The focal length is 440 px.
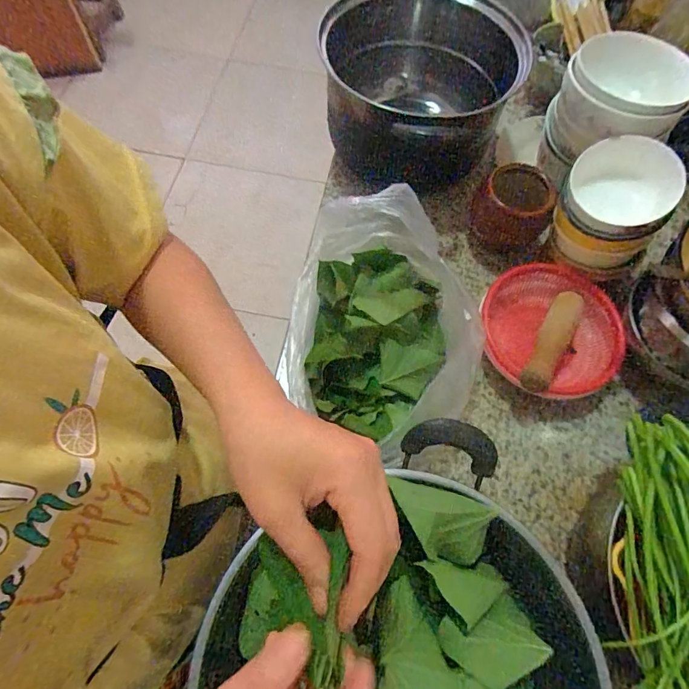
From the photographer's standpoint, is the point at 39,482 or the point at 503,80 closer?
the point at 39,482

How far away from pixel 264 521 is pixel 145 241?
0.22 metres

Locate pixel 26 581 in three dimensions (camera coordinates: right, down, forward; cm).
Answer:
(-16.1, 12.0, 22.1)

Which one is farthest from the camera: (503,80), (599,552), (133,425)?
(503,80)

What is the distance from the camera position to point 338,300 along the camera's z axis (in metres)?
0.53

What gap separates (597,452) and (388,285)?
0.33 meters

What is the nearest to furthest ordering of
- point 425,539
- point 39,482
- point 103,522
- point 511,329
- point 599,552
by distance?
1. point 39,482
2. point 103,522
3. point 425,539
4. point 599,552
5. point 511,329

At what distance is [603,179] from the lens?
0.55 m

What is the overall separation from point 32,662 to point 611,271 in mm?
662

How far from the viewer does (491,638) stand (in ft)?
1.21

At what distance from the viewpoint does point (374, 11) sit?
0.73 metres

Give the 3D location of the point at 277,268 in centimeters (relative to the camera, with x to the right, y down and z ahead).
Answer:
(-31.2, -35.7, 203.9)

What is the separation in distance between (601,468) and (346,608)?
457 mm

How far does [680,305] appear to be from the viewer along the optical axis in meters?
0.49

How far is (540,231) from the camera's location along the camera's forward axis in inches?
24.83

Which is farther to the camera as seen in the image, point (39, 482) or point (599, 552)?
point (599, 552)

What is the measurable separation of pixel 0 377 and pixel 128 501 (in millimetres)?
100

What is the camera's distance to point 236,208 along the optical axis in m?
1.98

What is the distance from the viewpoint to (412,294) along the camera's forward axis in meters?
0.55

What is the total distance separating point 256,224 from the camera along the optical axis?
199.4cm

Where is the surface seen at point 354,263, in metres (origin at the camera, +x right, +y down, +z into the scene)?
(0.013, -0.103, 0.559)

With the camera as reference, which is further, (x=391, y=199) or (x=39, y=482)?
(x=391, y=199)

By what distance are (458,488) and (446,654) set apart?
0.13 m
